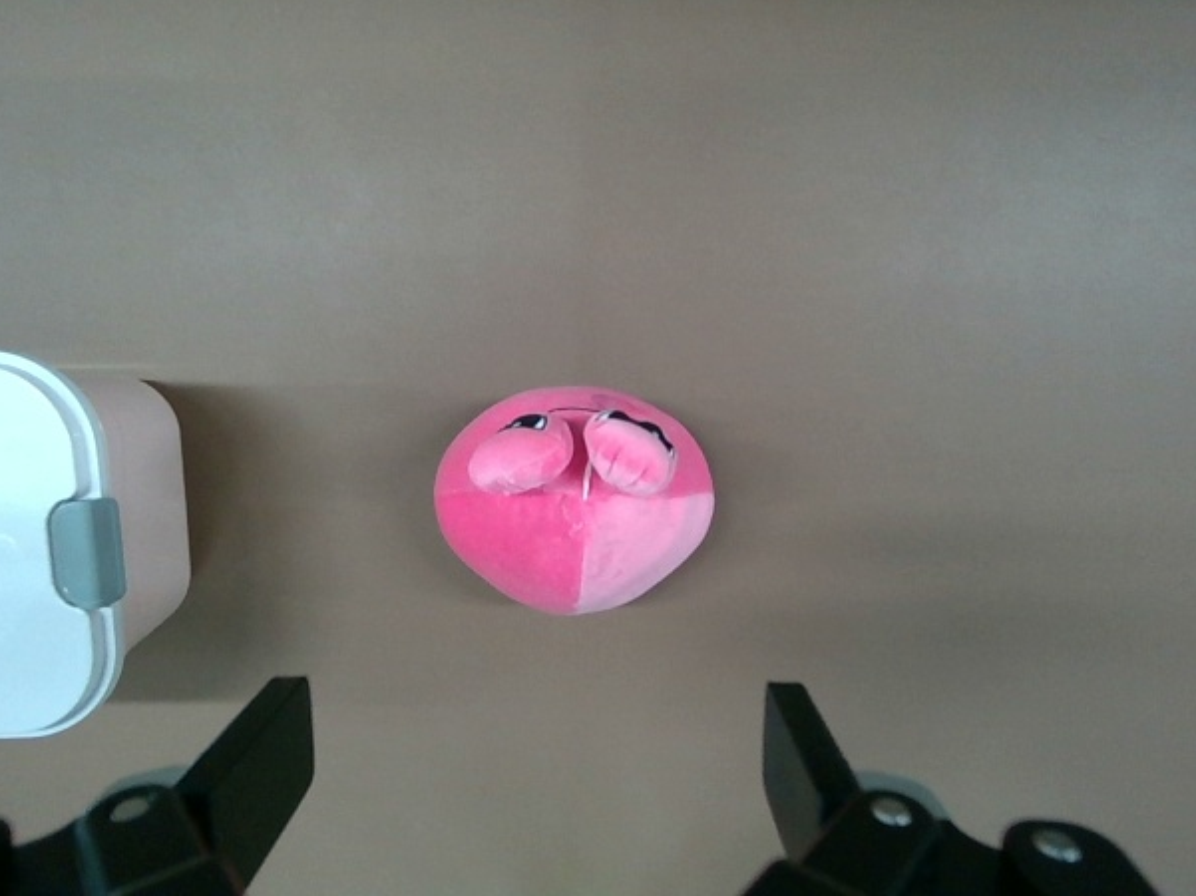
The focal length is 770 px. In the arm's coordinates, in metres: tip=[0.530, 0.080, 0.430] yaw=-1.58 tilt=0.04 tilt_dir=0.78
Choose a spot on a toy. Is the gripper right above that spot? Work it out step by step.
Toy: pixel (578, 496)
Where the gripper would land: (588, 481)
Error right in the picture: about -0.007 m
Error up in the picture: about -0.010 m
Picture right, in the arm's axes = (cos(yaw), sin(yaw)) = (cos(-1.58), sin(-1.58)) = (-0.009, -1.000)
Picture up, in the arm's axes = (-sin(yaw), cos(yaw)) = (1.000, -0.009)
Move = error right * picture right + error up * picture up = -0.007 * (-0.009, -1.000) + (-0.010) * (1.000, -0.009) = (-0.010, 0.007) m
Goal = tip + move = (0.530, 0.080) + (-0.010, 0.007) = (0.520, 0.087) m
Length of the move = sqrt((-0.010)^2 + 0.007^2) = 0.012 m
Lined up (within 0.02 m)? 0.012 < 0.02, so yes
